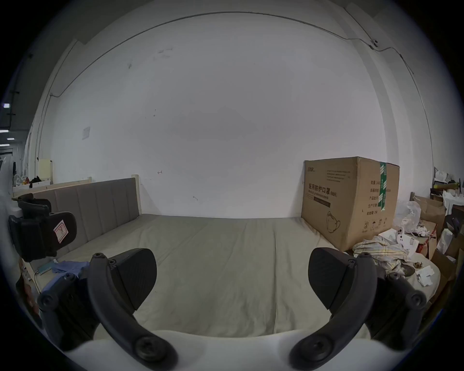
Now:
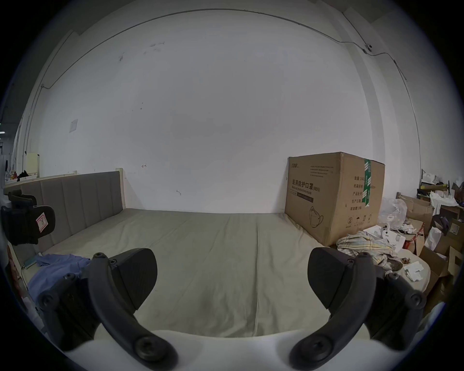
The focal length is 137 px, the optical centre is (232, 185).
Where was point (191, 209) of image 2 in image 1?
[208, 214]
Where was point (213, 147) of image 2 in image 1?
[229, 153]
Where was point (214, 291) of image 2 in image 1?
[234, 298]
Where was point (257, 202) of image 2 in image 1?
[274, 207]
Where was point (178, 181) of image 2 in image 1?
[195, 187]
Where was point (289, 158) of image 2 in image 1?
[305, 161]
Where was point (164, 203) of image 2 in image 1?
[181, 209]
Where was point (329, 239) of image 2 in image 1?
[345, 245]
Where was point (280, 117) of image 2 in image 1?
[294, 120]
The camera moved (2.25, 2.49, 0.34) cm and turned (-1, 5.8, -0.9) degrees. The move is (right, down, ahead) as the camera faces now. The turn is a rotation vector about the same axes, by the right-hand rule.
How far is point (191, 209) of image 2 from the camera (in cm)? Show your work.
Match in image 1: (208, 214)
Lens distortion: small
Without the rotation = (208, 214) rotated by (1, -5.8, 0.9) degrees = (193, 212)
Parallax in y = 212 − 209 = 3 px, too small to triangulate
Depth by eye ≈ 111.3 cm
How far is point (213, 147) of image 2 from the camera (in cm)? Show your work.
Match in image 1: (229, 153)
Lens distortion: small
Without the rotation = (229, 153) rotated by (1, -5.8, 0.9) degrees = (216, 150)
Parallax in x = 216 − 213 = 3 px, too small to triangulate
Depth by eye ≈ 105.3 cm
